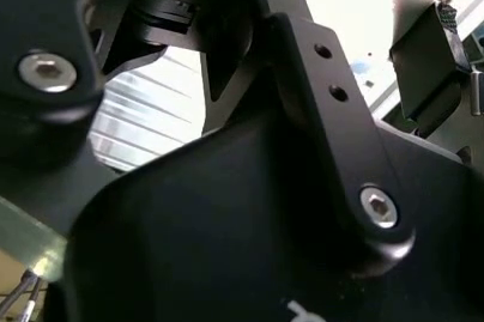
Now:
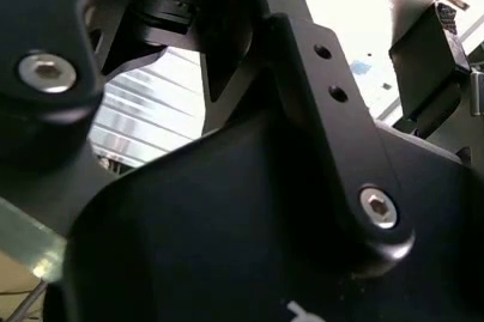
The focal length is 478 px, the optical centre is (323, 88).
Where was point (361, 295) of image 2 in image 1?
on the gripper
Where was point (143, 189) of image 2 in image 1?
on the gripper
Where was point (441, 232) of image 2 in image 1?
on the gripper
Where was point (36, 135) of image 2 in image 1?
on the gripper
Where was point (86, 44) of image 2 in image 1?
on the gripper
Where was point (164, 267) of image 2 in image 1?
on the gripper
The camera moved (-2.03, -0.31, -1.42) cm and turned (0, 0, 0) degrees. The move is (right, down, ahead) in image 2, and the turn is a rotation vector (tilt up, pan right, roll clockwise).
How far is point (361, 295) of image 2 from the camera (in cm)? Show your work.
In image 1: it moves with the camera, so can't triangulate
Depth ≈ 6.7 cm
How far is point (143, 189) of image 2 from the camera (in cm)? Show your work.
In image 1: it moves with the camera, so can't triangulate
Depth ≈ 6.3 cm
